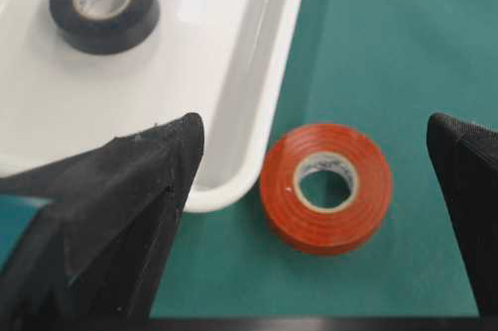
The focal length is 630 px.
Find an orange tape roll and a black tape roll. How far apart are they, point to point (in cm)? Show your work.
Orange tape roll: pixel (318, 231), depth ≈ 34.0 cm
Black tape roll: pixel (102, 4), depth ≈ 41.7 cm
Offset across the image ≈ 19.6 cm
Depth offset = 41.7 − 34.0 = 7.7 cm
Total distance = √(offset across the image² + depth offset²) = √(19.6² + 7.7²) = 21.1 cm
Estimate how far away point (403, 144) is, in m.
0.39
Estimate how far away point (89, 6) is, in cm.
41.3
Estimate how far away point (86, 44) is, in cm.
40.0
